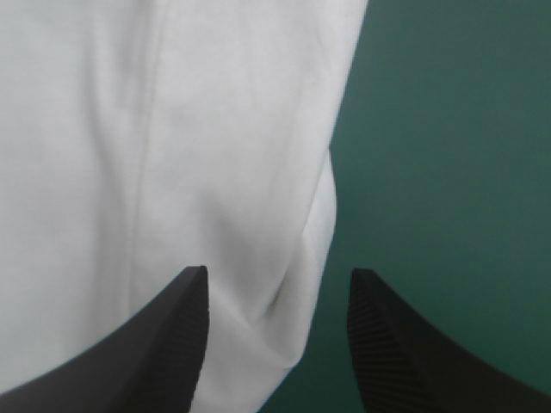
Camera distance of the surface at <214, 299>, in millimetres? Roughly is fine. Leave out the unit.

166

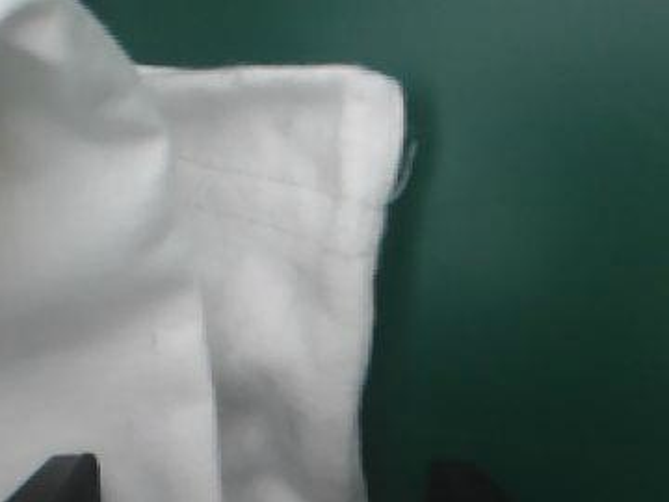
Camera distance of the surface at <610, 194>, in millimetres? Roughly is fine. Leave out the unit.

128

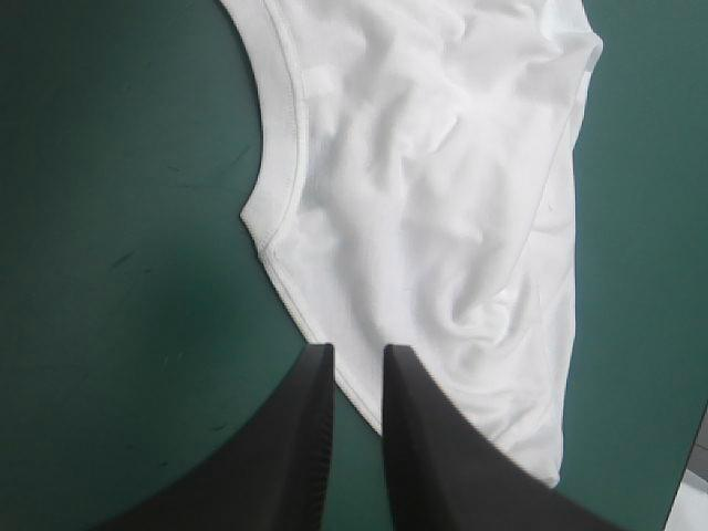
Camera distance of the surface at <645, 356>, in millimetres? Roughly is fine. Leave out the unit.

381

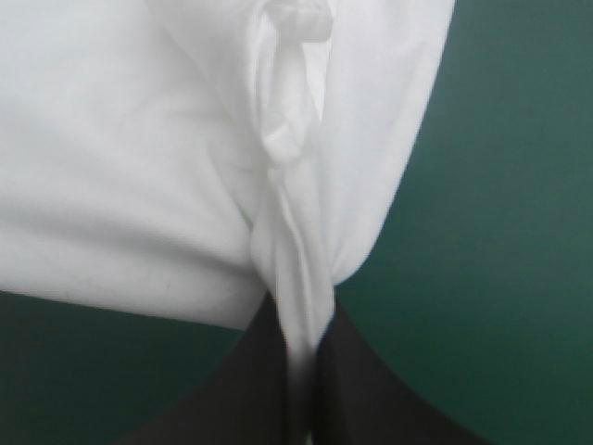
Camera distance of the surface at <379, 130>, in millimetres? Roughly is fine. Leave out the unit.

188

